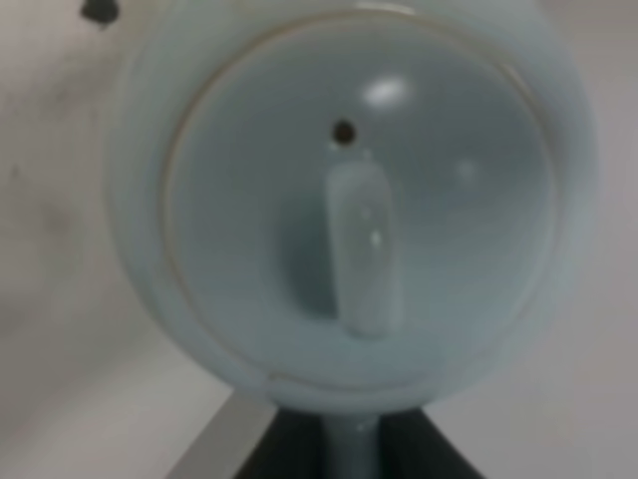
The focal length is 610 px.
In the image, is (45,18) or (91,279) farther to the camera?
(91,279)

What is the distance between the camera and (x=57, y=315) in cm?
21.1

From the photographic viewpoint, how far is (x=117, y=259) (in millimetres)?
218

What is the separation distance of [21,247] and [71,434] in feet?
0.326

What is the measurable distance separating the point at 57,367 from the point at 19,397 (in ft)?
0.051

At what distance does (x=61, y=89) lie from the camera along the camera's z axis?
17.0cm

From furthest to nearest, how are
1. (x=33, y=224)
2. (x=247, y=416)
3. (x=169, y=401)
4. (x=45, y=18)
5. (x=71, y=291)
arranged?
(x=247, y=416), (x=169, y=401), (x=71, y=291), (x=33, y=224), (x=45, y=18)

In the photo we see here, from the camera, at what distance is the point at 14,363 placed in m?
0.207

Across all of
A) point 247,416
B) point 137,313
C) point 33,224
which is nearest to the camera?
point 33,224

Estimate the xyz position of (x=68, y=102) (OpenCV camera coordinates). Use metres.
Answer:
(-0.072, -0.039, 0.174)

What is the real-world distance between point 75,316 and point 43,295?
0.061 ft

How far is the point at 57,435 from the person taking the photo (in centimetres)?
24.3

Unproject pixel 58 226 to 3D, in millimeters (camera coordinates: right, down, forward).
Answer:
(-82, -5, 192)

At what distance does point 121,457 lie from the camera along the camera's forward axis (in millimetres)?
285

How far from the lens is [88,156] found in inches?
7.39

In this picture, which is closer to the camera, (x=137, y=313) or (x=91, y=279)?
(x=91, y=279)

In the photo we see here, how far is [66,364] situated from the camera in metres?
0.226

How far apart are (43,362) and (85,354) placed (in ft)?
0.055

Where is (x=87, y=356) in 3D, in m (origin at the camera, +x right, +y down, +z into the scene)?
(-0.089, 0.044, 0.233)

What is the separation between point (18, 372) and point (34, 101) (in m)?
0.097

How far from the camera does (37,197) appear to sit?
7.13 inches

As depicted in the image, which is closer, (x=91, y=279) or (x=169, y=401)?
(x=91, y=279)

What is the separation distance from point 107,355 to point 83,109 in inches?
4.14
